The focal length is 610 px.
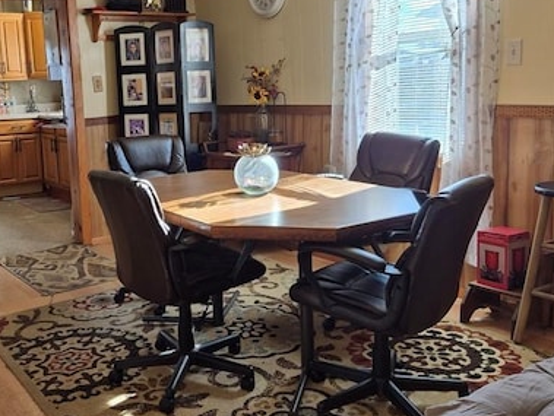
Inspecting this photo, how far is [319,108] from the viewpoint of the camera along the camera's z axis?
4387mm

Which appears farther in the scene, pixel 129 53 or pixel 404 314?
pixel 129 53

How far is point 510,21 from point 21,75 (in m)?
5.82

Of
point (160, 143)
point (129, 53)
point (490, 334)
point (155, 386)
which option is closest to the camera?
point (155, 386)

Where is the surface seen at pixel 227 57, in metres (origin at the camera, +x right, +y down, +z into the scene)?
(-0.43, -1.30, 5.14)

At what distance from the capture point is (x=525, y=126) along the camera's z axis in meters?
3.26

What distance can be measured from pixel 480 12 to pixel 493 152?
752 mm

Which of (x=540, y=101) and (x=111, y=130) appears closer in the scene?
(x=540, y=101)

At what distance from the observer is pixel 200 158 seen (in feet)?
16.4

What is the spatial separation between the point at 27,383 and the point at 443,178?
245 cm

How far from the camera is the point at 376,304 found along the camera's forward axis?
2.21 m

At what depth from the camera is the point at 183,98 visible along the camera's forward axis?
493 centimetres

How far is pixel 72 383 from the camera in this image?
263cm

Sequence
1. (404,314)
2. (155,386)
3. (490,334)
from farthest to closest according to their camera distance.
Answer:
1. (490,334)
2. (155,386)
3. (404,314)

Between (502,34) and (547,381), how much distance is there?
83.4 inches

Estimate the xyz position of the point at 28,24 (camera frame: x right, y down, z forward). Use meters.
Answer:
(-3.05, -2.26, 7.02)

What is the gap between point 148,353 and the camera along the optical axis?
2.94 m

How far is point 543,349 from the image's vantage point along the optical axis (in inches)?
119

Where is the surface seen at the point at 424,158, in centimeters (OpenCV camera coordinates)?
(77, -27, 328)

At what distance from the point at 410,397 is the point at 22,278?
2784 mm

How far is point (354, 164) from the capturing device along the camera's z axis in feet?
13.6

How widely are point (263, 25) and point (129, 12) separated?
3.75ft

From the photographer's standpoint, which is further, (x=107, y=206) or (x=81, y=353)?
(x=81, y=353)
